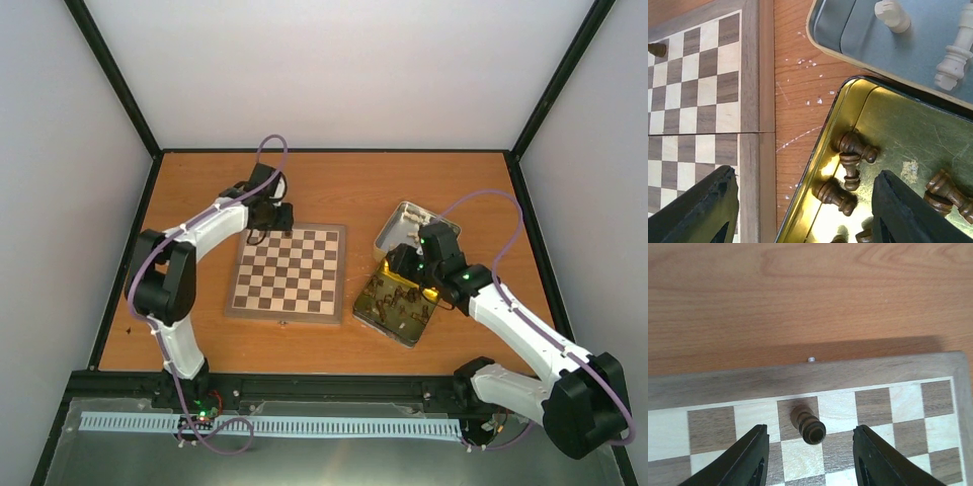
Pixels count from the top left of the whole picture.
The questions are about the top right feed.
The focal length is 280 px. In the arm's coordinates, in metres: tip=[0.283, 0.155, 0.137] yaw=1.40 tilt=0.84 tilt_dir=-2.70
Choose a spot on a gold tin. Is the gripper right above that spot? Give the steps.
Gold tin: at (911, 129)
Going straight down, the gripper lands at: (905, 154)
Error right in the image ≈ 0.006 m
Error up in the image ≈ 0.017 m
Image right, in the arm's axes = (cos(yaw), sin(yaw)) = (cos(1.40), sin(1.40)) = (0.170, 0.985)
Image up, in the arm's axes = (-sin(yaw), cos(yaw)) = (-0.985, 0.170)
Move = error right · image right + error up · image up = 0.006 · (0.170, 0.985) + 0.017 · (-0.985, 0.170) = (-0.016, 0.009) m
Goal = tip + move = (0.283, 0.155) + (-0.016, 0.009) = (0.267, 0.164) m
Distance to move = √((-0.016)² + 0.009²) = 0.018 m
Lined up (within 0.02 m)? 0.018 < 0.02, so yes
